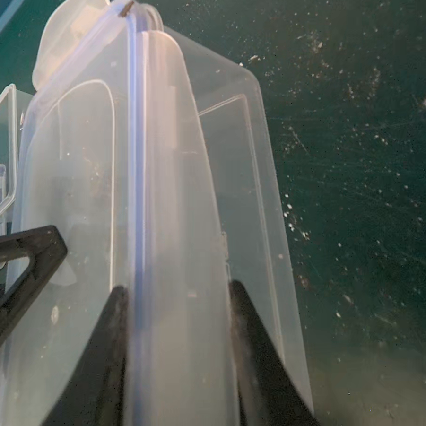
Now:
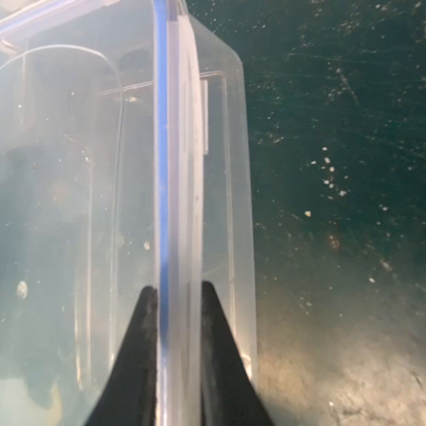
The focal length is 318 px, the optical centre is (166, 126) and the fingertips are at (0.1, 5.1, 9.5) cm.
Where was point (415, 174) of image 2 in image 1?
[359, 211]
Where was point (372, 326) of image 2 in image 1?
[345, 364]
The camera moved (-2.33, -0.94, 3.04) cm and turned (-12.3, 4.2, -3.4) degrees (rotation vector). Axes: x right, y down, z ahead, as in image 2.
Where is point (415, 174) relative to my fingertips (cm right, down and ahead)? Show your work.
Same point in image 1: (359, 211)
Lens distortion: small
Corrected for the turn = (359, 211) rotated by (12.3, -4.2, 3.4) degrees = (319, 149)
Disparity in x = 319 - 415 = -96 px
Pixels from centre = 319 - 166 = 153 px
Depth = (focal length · move right - pixels from centre · move ahead) / disparity = (318 · (-2.33) - 153 · 3.04) / (-96) = (-740.94 - 465.12) / (-96) = -1206.06 / (-96) = 12.6 cm
Right of the camera = (x - centre x) · depth / focal length = (415 - 166) · 12.6 / 318 = 9.9 cm
Down from the camera = (y - centre y) · depth / focal length = (174 - 126) · 12.6 / 318 = 1.9 cm
Offset = (right, down, depth) - fingertips = (9.9, 1.9, 12.6) - (0.1, 5.1, 9.5) = (9.8, -3.2, 3.1) cm
Would closing now pinch that exact spot? no
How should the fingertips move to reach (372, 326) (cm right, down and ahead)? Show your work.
Same point in image 1: (345, 364)
Lens distortion: small
Corrected for the turn = (345, 364) rotated by (12.3, -4.2, 3.4) degrees = (286, 273)
Disparity in x = 286 - 372 = -86 px
Pixels from centre = 286 - 166 = 120 px
Depth = (focal length · move right - pixels from centre · move ahead) / disparity = (318 · (-2.33) - 120 · 3.04) / (-86) = (-740.94 - 364.8) / (-86) = -1105.74 / (-86) = 12.9 cm
Right of the camera ≈ 8.3 cm
Down from the camera ≈ 7.6 cm
Offset = (right, down, depth) - fingertips = (8.3, 7.6, 12.9) - (0.1, 5.1, 9.5) = (8.2, 2.5, 3.4) cm
Would closing now pinch that exact spot? no
